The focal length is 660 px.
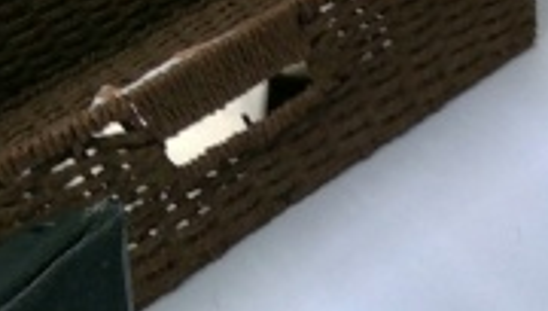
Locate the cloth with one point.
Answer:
(220, 120)

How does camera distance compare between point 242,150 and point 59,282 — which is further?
point 242,150

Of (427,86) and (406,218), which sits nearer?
(406,218)

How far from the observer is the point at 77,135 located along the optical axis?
0.279 metres

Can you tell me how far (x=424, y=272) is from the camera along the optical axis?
0.307 meters

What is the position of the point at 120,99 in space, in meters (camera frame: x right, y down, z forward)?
(-0.061, -0.023, 0.283)

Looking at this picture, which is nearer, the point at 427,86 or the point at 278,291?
the point at 278,291

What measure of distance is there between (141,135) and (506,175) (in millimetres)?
181

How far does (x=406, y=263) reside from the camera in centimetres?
31.4

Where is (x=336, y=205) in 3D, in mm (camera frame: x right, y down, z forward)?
(35, 27, 357)

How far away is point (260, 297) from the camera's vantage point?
13.03 inches

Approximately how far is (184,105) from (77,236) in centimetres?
21.6

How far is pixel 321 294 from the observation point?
1.049 feet

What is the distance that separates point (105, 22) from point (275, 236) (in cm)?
26.0

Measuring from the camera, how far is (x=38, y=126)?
499 mm

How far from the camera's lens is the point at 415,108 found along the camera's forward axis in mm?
369

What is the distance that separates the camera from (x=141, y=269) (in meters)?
0.337
